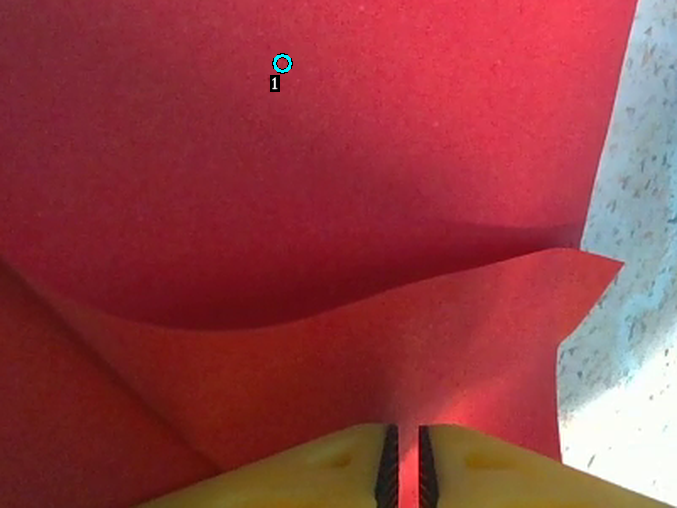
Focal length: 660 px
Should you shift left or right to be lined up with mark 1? left
